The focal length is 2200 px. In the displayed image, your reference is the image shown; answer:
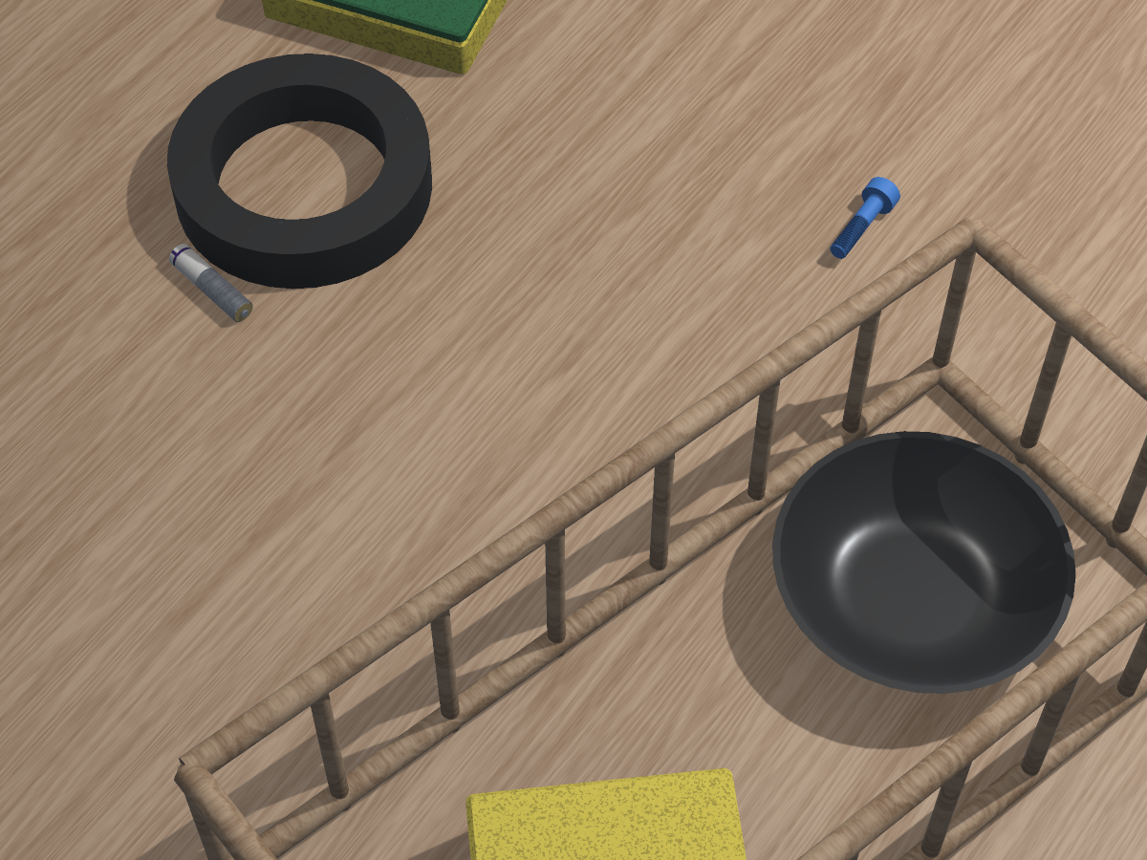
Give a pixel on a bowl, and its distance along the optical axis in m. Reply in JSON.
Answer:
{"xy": [923, 562], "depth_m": 0.861}

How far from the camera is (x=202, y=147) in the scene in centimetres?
95.2

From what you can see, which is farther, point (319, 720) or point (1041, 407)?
point (1041, 407)

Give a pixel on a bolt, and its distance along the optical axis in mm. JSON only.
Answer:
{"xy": [874, 204], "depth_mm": 951}

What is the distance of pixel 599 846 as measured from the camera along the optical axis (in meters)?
0.766

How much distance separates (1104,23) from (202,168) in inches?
16.59

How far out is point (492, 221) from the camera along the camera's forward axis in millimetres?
960

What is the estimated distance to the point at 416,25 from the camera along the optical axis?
3.242 feet

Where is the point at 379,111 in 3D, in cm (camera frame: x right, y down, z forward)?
(-8.5, -14.0, 96.3)

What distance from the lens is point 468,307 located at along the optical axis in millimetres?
935

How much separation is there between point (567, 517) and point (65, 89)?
382 millimetres

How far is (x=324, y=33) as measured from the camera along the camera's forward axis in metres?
1.017

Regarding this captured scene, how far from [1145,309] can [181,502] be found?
0.411 m

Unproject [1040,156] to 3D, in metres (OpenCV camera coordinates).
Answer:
(0.208, -0.122, 0.980)

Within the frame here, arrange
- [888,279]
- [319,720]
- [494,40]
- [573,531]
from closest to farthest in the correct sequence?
[319,720], [888,279], [573,531], [494,40]

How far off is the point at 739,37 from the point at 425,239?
184mm

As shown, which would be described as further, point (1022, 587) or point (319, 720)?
point (1022, 587)

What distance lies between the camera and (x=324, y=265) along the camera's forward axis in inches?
36.58

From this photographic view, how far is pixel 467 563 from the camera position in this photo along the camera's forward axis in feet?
2.454
